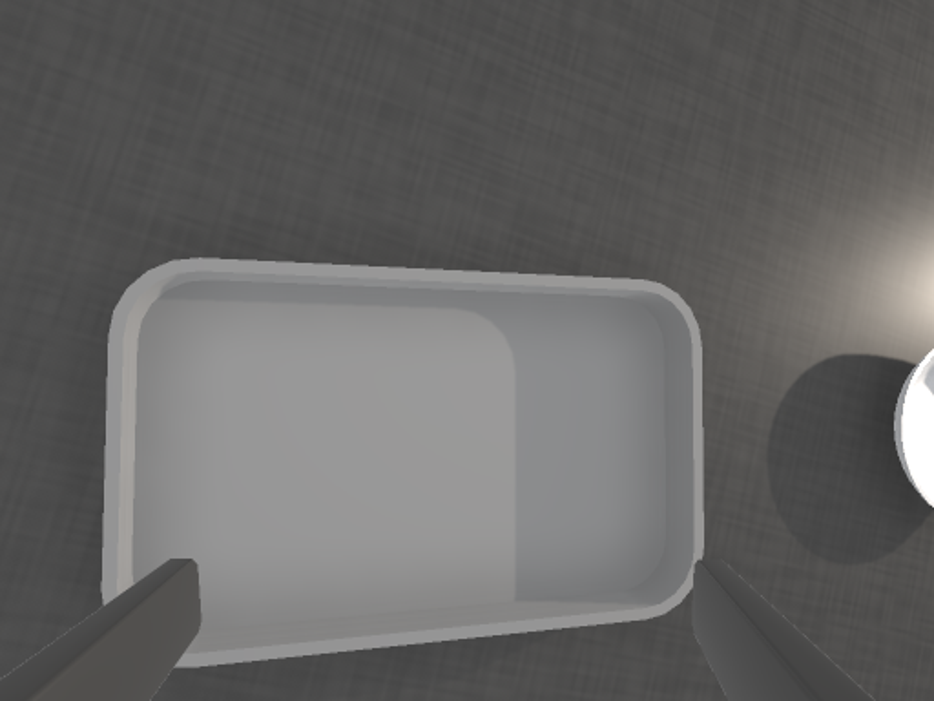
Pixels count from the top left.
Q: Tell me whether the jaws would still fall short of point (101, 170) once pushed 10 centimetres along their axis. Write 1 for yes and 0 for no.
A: 1
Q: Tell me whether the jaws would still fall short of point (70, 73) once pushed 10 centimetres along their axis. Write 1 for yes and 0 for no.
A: 1
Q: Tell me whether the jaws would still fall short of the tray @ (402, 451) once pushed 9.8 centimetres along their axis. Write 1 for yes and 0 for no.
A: 1
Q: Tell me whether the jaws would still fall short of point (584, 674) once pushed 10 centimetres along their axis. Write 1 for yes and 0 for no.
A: 1
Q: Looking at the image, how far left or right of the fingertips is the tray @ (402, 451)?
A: Left: 3.6 centimetres.
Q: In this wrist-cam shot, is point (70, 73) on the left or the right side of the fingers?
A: Left.
